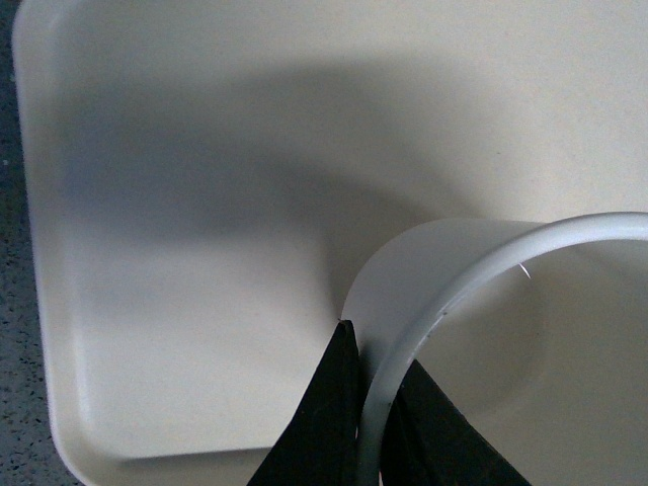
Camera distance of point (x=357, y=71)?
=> About 16.4 cm.
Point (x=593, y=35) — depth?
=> Close to 16.6 cm.
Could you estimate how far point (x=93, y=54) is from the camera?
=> The depth is 16.1 cm.
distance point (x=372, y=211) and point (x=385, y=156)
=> Close to 2.3 cm.
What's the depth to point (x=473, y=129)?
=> About 16.5 cm.
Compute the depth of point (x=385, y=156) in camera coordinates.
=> Approximately 16.4 cm.
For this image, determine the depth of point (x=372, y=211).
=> 16.3 cm from the camera.
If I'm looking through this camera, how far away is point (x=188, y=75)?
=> Depth: 16.2 cm.
